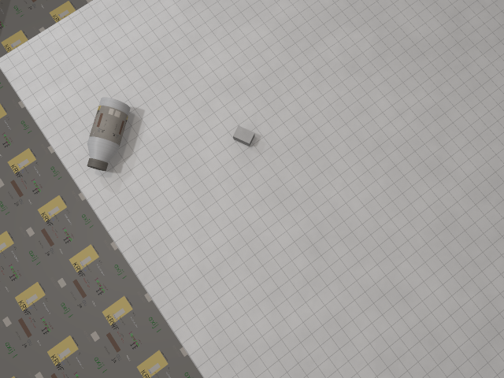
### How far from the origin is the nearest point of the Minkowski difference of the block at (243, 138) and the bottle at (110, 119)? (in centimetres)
~18.4 cm

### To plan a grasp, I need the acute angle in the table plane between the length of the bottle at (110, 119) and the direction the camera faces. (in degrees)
~12 degrees

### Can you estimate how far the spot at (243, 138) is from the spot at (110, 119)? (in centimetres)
~22.0 cm

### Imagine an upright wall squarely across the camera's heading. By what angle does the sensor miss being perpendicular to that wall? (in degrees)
~9 degrees

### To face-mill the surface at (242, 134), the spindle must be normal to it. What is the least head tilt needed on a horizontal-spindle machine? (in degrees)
~89 degrees

